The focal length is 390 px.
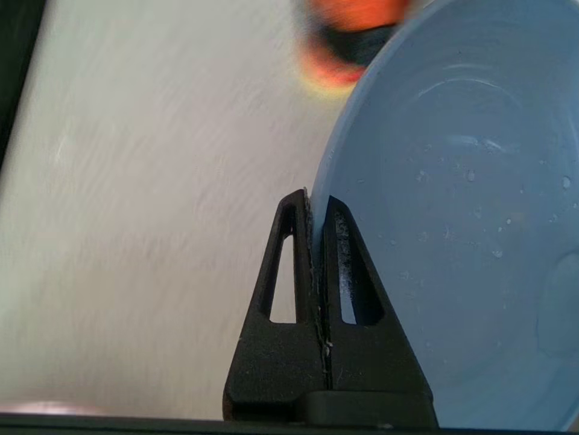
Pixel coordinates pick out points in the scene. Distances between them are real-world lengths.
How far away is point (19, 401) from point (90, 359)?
0.164 feet

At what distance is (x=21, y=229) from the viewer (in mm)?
262

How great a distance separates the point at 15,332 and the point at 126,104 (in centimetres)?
17.4

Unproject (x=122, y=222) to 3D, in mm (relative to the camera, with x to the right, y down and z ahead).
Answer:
(-116, 3, 268)

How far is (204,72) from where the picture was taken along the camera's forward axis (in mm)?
280

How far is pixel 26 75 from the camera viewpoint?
0.269m

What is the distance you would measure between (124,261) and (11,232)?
81 millimetres

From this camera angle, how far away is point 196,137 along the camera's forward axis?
27.5 centimetres

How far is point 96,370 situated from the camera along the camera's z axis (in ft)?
0.843

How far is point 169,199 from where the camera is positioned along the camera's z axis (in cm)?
27.1

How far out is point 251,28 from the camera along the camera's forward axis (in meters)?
0.285

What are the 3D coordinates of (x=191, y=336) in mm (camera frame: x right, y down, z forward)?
(-67, 81, 264)

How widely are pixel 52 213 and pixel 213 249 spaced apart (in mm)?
115

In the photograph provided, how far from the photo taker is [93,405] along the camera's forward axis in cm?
25.0
